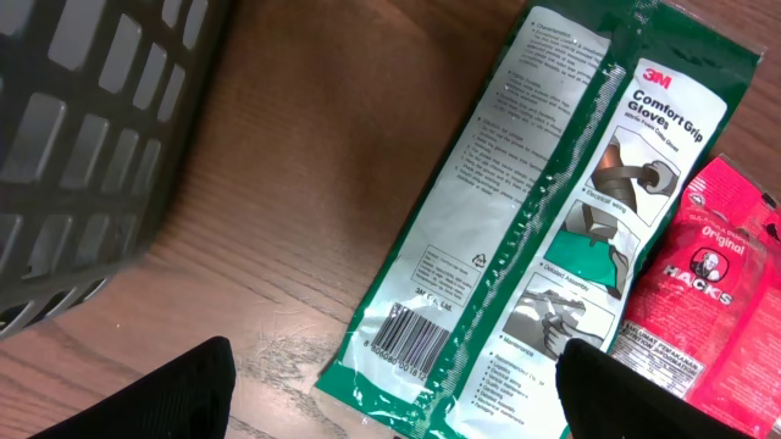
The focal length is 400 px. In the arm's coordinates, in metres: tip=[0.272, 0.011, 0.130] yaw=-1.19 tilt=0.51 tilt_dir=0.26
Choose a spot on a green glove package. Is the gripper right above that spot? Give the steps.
Green glove package: at (616, 85)
Spot straight below the gripper: (372, 293)
Offset right in the picture ≈ 0.137 m
Offset up in the picture ≈ 0.118 m
Picture right, in the arm's axes = (cos(yaw), sin(yaw)) = (cos(-1.19), sin(-1.19)) = (0.372, -0.928)
Picture up, in the arm's axes = (-sin(yaw), cos(yaw)) = (0.928, 0.372)
Move = offset right * picture right + offset up * picture up = 0.137 * (0.372, -0.928) + 0.118 * (0.928, 0.372) = (0.160, -0.083) m
New position = tip + move = (0.272, 0.011) + (0.160, -0.083) = (0.432, -0.072) m
Distance to move = sqrt(0.160^2 + (-0.083)^2) = 0.180 m
Lined up (within 0.02 m)? 0.180 >= 0.02, so no
